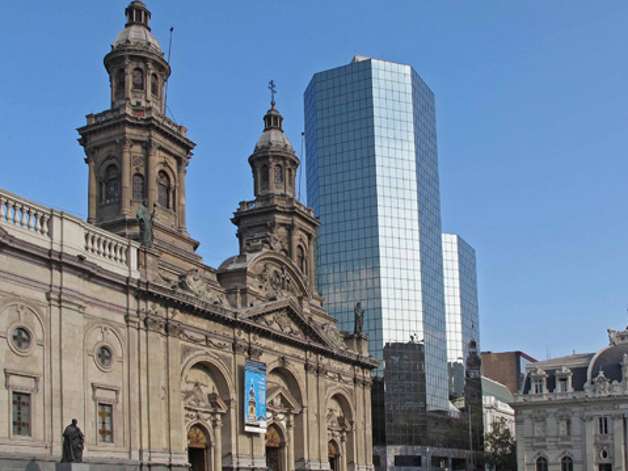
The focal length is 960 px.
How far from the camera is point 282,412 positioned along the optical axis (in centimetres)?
6546

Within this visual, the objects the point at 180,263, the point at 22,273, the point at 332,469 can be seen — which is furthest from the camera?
the point at 332,469

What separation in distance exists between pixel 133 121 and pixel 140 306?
650 inches

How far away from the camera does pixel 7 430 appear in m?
39.1

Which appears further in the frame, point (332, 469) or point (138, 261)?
point (332, 469)

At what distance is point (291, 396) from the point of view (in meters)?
66.8

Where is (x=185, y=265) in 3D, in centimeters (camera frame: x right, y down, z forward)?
(-806, 190, 6055)

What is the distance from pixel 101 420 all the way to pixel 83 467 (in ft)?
19.1

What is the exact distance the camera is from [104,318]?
153ft

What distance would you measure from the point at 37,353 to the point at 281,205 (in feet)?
129

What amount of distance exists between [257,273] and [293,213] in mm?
15372

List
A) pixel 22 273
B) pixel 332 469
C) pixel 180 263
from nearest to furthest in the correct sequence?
pixel 22 273
pixel 180 263
pixel 332 469

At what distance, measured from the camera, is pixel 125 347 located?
1897 inches

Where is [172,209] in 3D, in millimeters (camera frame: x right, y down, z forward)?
(-9359, -1729, 63852)

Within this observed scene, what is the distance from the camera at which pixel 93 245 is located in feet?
153

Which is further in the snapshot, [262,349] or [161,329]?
[262,349]

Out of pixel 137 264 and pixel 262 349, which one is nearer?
pixel 137 264

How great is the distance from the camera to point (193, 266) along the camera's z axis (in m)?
61.4

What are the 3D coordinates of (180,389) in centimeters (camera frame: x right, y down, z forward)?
(-722, 829, 5203)

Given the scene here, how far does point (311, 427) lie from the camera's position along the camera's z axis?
6790cm

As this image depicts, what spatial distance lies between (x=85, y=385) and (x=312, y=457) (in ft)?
86.2

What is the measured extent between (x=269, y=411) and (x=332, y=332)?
45.9 ft

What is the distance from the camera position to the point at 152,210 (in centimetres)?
6008
